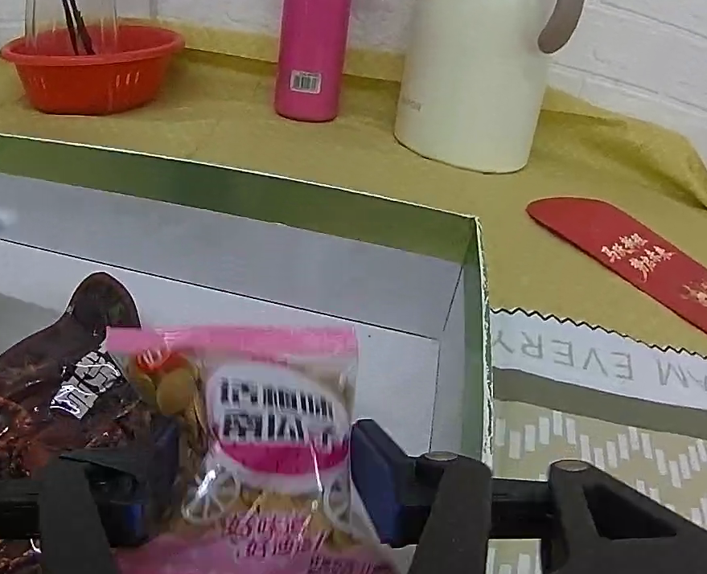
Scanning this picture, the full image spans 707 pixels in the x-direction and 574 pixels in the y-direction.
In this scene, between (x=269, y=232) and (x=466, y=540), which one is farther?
(x=269, y=232)

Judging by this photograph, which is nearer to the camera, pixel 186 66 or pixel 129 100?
pixel 129 100

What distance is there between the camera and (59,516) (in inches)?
2.69

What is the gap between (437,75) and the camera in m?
0.50

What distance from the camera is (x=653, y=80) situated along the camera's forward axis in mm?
558

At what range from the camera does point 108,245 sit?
0.30 metres

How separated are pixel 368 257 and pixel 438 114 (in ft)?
0.91

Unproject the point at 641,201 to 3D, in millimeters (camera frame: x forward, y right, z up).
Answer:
(521, 276, 79)

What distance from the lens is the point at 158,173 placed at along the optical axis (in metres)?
0.27

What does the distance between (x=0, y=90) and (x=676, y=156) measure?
726mm

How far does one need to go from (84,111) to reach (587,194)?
0.47 metres

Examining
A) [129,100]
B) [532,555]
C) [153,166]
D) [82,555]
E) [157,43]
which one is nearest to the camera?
[82,555]

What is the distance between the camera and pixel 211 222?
28.0 cm

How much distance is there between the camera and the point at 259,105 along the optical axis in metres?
0.58

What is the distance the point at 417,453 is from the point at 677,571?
177 millimetres

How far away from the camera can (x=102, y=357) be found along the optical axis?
0.696ft

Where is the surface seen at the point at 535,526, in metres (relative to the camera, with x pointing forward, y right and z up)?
(0.089, 0.030, -0.038)

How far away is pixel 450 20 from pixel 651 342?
0.31 meters

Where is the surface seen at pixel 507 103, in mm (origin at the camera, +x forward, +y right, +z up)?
(489, 135, 156)

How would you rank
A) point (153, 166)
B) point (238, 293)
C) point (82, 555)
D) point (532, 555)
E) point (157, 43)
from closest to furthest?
point (82, 555) → point (532, 555) → point (153, 166) → point (238, 293) → point (157, 43)

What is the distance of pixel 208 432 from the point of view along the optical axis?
13.0 cm

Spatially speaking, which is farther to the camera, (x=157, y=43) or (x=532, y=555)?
(x=157, y=43)

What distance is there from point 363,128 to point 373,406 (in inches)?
14.99
